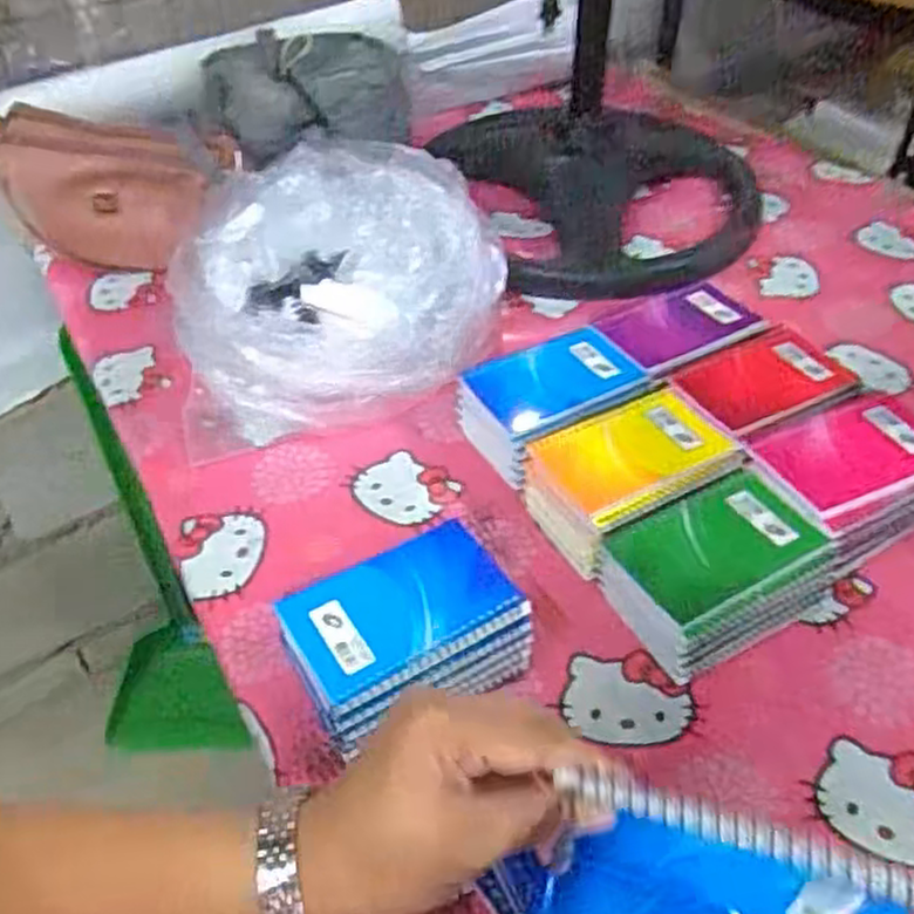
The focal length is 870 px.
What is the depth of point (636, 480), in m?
0.622
